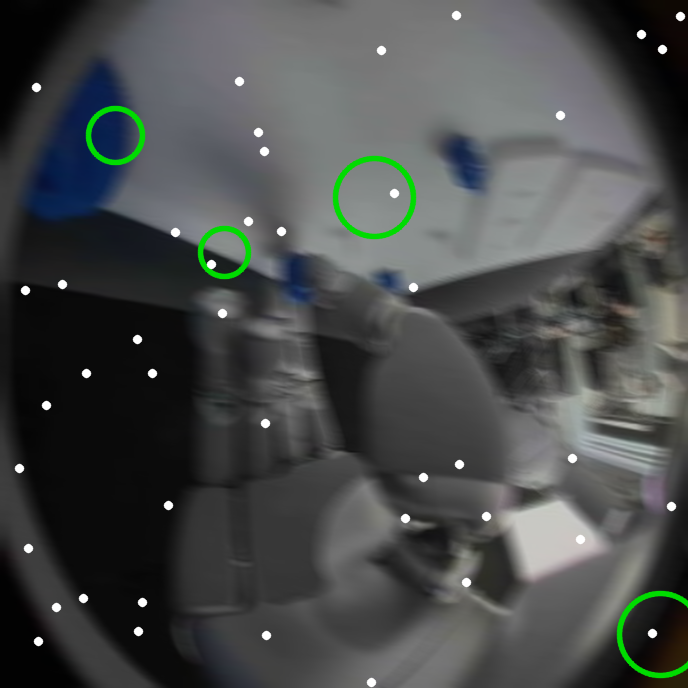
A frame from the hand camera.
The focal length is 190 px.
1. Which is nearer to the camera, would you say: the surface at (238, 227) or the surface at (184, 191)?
The surface at (184, 191)
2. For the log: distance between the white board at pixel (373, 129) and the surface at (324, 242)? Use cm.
Approx. 7.3 centimetres
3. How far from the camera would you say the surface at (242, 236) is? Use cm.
Approx. 10.2 centimetres
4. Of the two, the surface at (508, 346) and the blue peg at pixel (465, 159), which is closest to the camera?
The blue peg at pixel (465, 159)
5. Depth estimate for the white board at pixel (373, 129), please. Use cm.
Approx. 5.7 centimetres
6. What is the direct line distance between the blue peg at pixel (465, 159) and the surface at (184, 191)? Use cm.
Approx. 12.4 centimetres
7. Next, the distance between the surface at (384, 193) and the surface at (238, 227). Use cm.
Approx. 8.2 centimetres
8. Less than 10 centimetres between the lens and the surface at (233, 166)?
Yes
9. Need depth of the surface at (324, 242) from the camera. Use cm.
Approx. 12.5 centimetres
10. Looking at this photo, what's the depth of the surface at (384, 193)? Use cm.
Approx. 8.9 centimetres
